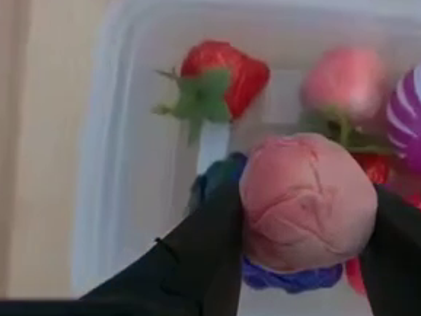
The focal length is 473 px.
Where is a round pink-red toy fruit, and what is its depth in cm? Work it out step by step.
Position in the image: (308, 203)
Opposite edges: (304, 134), (313, 269)
Span in the image = √((313 − 304)² + (269 − 134)²) = 135 px
True span ≈ 2.6 cm
Distance = focal length × true span / span in the image = 473 × 2.6 / 135 = 9.1 cm
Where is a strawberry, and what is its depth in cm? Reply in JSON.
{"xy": [217, 76], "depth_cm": 17.2}
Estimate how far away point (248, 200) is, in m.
0.09
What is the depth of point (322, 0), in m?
0.16
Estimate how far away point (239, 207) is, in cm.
9.1
